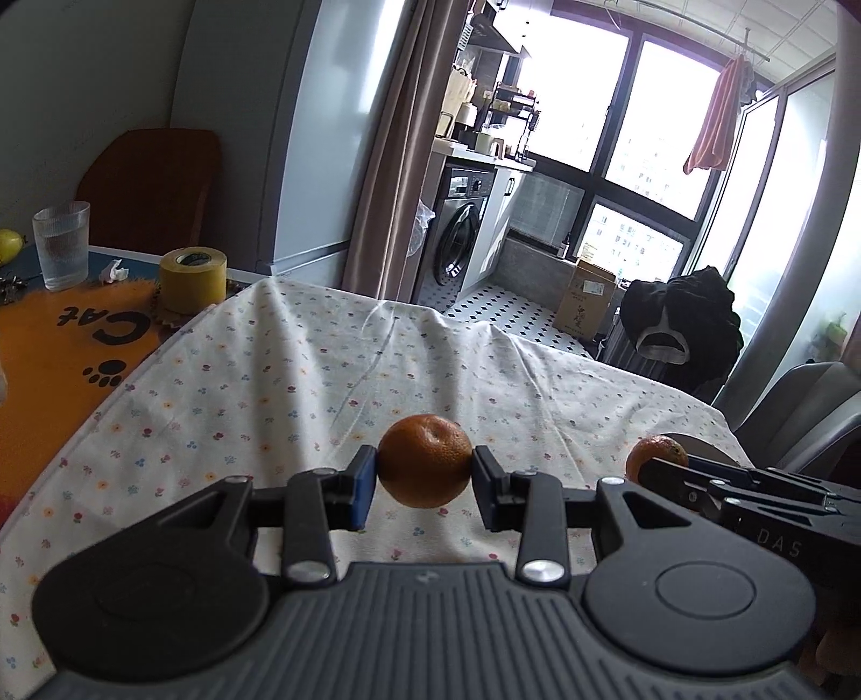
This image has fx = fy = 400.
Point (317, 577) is 15.2 centimeters above the table.
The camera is 21.7 centimeters above the table.
